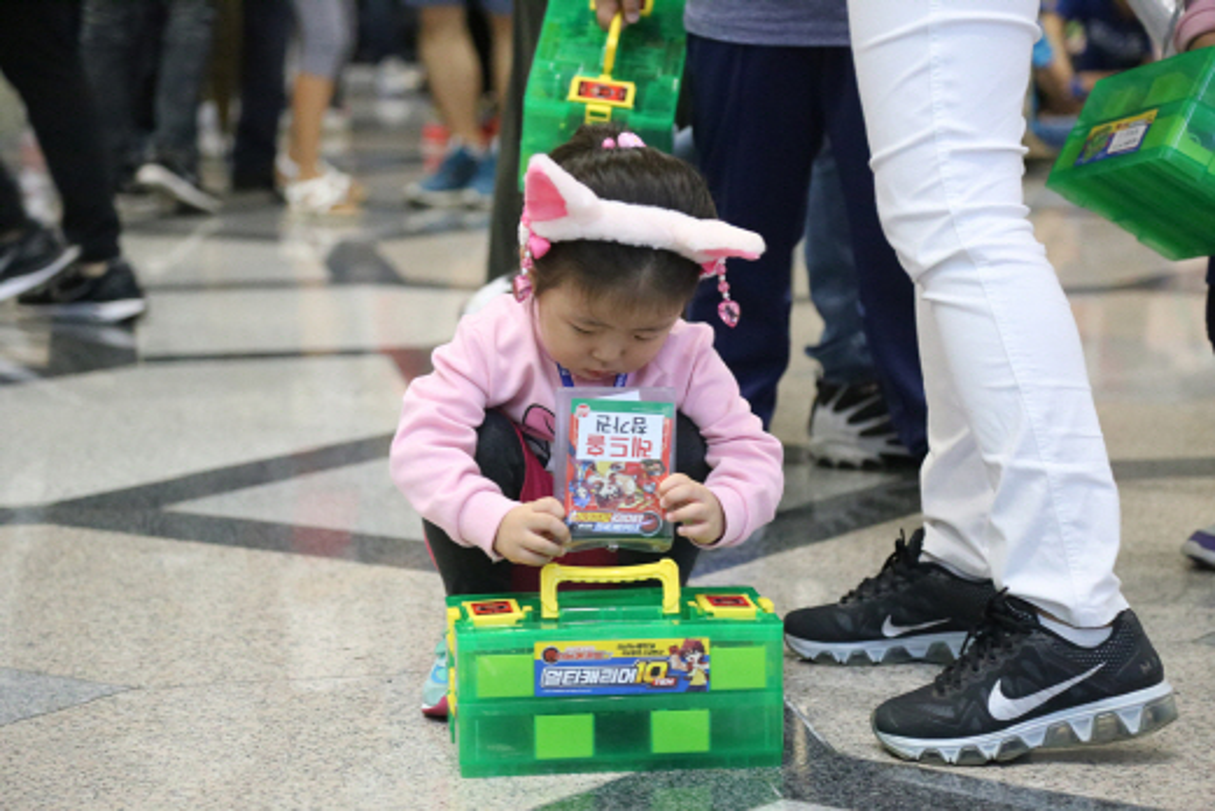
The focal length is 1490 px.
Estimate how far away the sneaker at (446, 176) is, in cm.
621.9
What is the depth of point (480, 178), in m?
6.27
